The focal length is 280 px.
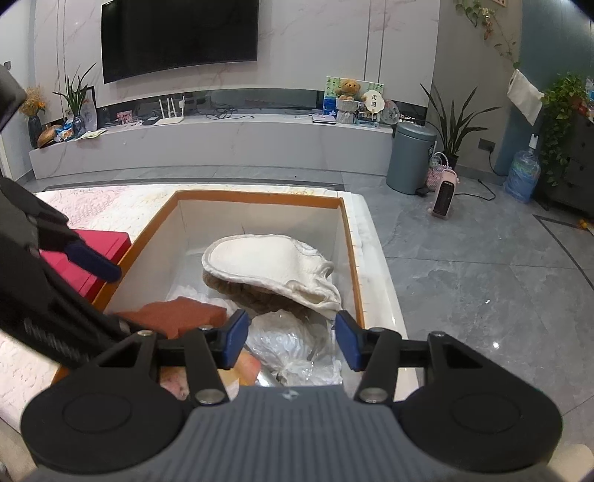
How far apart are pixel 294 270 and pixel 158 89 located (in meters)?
2.010

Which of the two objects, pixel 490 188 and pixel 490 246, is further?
pixel 490 188

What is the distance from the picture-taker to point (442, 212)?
1.282 meters

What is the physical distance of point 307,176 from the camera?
1603 mm

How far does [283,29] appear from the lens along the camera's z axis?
1.339 meters

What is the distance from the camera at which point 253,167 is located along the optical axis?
5.532 feet

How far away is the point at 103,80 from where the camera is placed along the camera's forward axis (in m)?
1.471

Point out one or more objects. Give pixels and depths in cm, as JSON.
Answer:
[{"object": "grey bin", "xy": [412, 159], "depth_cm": 139.7}, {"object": "magenta flat box", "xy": [100, 241], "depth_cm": 23.3}, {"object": "small heater", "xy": [444, 197], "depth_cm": 122.7}]

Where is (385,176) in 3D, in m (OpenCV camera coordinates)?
(0.584, -0.468, 1.686)

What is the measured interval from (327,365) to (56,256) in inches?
11.49

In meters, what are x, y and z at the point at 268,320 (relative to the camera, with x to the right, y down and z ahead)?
(-0.023, 0.066, 0.250)

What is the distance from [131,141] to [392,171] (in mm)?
1725

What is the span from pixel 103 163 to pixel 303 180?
1517 mm

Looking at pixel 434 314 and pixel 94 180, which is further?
pixel 94 180

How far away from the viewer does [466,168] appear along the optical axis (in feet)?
6.030

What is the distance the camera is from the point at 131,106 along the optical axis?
5.474ft

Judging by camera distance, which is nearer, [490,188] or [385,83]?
[385,83]

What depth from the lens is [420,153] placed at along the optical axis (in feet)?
4.456
